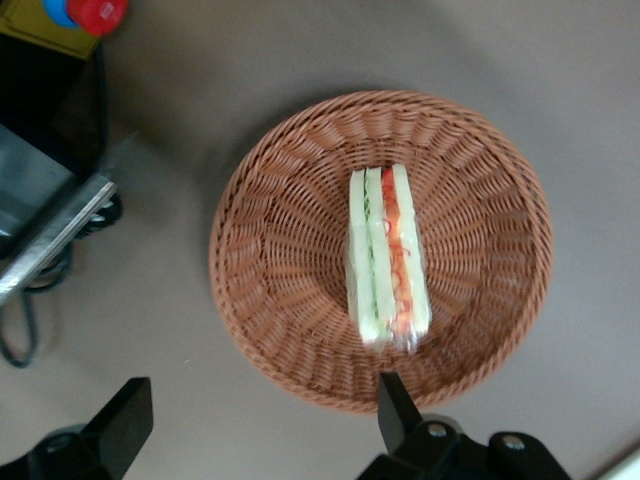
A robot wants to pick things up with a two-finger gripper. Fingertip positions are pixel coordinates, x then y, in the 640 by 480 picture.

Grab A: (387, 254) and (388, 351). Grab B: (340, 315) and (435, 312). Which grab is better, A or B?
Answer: B

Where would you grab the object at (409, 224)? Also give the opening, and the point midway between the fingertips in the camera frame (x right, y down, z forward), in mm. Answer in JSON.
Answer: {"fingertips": [[335, 267], [448, 302]], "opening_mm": 90, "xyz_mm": [52, 30, 288]}

